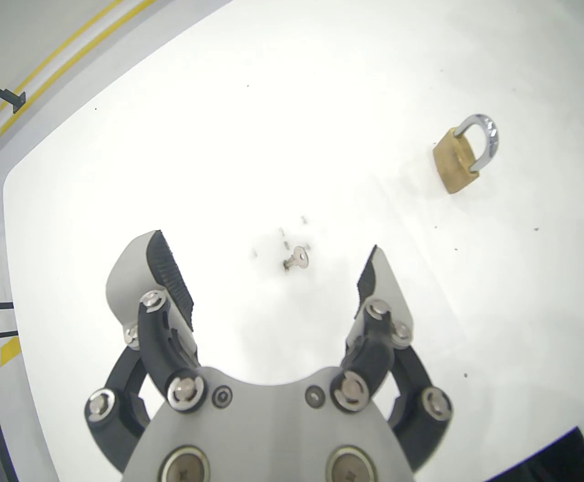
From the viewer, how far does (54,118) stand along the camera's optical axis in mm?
1229

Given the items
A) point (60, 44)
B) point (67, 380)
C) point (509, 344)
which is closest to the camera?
point (509, 344)

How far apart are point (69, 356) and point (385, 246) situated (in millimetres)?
377

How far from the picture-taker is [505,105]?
198 millimetres

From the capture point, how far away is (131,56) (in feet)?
3.810

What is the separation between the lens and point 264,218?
22.4 centimetres

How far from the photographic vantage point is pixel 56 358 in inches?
9.73

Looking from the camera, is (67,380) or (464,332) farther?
(67,380)

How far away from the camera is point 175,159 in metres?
0.260

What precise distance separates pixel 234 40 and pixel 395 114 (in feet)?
0.735

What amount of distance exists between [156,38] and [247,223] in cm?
160.0

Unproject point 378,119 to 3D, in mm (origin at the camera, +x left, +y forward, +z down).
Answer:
(-104, 218, -127)

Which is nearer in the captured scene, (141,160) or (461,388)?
(461,388)

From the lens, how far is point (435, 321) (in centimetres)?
17.9

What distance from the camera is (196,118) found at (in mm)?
263

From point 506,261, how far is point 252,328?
23.4cm

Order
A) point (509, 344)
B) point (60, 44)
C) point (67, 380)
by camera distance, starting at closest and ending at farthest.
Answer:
point (509, 344)
point (67, 380)
point (60, 44)

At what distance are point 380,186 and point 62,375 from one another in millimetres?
421

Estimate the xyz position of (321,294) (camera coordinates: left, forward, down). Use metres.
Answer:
(-0.041, 0.200, 0.046)

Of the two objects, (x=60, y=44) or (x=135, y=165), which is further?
(x=60, y=44)

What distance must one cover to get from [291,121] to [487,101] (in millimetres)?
200

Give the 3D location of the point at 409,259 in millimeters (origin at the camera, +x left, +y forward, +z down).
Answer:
(-118, 191, 14)

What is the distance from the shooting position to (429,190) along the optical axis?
0.648ft
